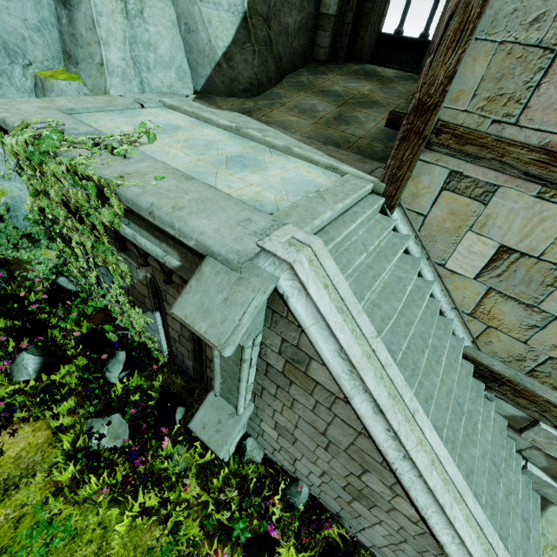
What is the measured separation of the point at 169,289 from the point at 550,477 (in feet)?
21.6

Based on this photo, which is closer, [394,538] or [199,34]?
[394,538]

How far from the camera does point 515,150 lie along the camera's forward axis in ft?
9.89

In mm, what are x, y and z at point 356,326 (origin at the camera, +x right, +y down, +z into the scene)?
(727, 451, 2598)

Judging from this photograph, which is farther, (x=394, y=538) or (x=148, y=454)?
(x=148, y=454)

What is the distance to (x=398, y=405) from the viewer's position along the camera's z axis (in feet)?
8.75

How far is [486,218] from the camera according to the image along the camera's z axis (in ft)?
11.5

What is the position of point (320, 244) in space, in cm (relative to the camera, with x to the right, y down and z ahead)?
(39, -31, 255)

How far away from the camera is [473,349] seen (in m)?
4.36

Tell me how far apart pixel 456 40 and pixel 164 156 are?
3.59 meters

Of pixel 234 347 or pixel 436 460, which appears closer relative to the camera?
pixel 234 347

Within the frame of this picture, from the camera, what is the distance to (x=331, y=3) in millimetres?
6961

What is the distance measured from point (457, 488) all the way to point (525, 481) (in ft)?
9.29

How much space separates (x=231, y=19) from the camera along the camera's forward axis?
5578 mm

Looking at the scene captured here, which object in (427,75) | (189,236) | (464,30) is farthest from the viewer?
(427,75)

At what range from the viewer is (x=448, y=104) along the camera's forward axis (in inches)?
125

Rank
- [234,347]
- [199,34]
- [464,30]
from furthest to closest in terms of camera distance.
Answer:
[199,34], [464,30], [234,347]

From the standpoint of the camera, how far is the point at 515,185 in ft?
10.4

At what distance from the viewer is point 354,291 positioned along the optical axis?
3082 mm

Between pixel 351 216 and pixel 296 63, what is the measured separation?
614cm

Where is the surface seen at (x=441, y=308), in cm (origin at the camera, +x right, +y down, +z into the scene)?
(252, 46, 429)

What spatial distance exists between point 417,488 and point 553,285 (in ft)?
9.55

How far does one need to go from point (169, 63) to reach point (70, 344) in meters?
6.21
